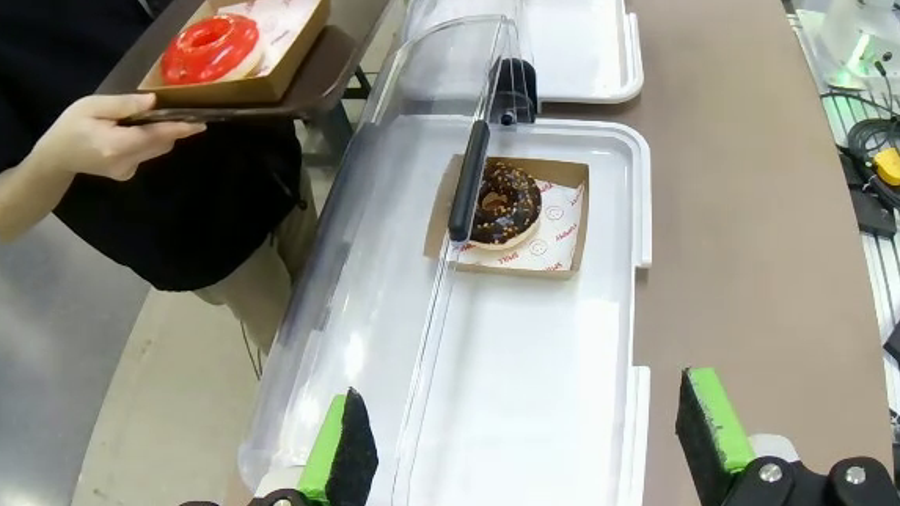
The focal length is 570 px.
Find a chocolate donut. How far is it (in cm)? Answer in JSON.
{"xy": [509, 206], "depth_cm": 54.8}
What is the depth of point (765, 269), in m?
0.51
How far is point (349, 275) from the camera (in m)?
0.54
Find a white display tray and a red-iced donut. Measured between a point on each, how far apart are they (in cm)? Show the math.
White display tray: at (523, 467), depth ~ 43.2 cm
Red-iced donut: at (219, 49), depth ~ 37.8 cm
Gap across the image ~ 39.7 cm
Depth gap = 43.2 - 37.8 = 5.4 cm
Total distance = sqrt(gap across the image**2 + depth gap**2) = sqrt(39.7**2 + 5.4**2) = 40.1 cm
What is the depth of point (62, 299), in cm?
167.9
